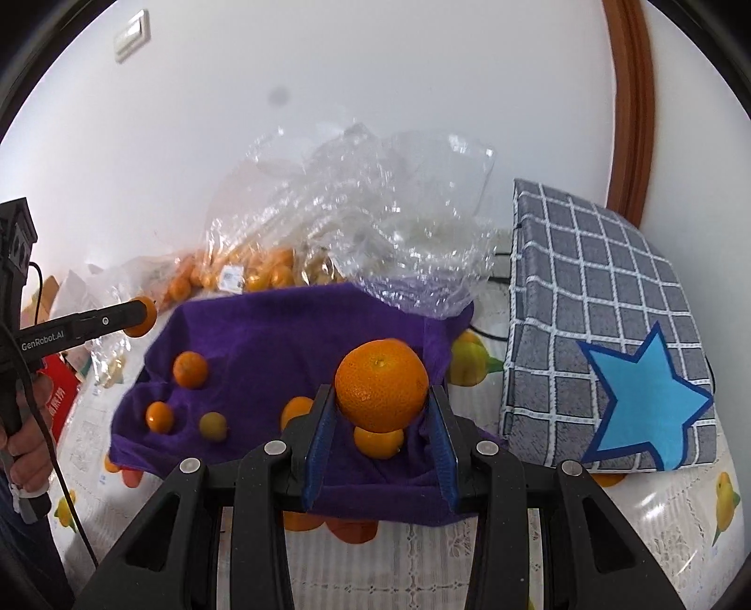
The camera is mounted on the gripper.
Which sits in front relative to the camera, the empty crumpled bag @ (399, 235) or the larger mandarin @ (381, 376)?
larger mandarin
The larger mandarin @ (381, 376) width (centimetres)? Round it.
4
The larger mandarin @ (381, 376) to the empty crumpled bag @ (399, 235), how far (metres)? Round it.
0.22
